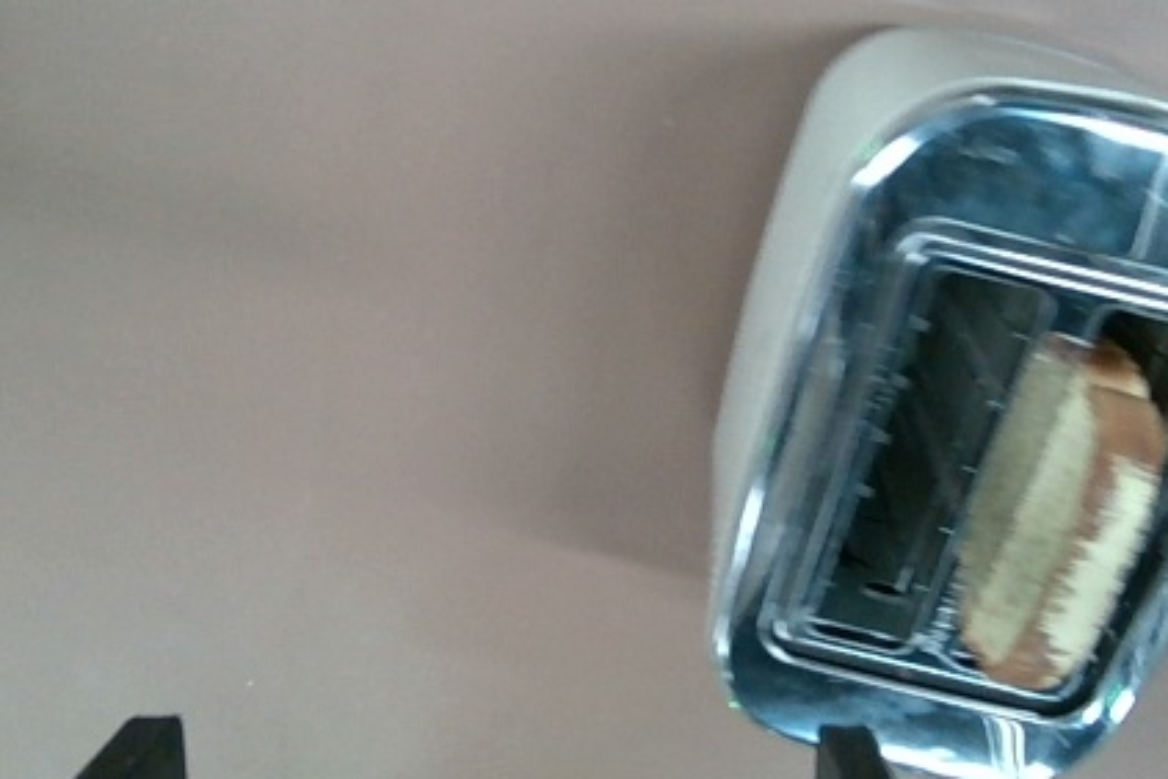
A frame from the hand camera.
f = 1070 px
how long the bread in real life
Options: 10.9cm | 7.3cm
10.9cm
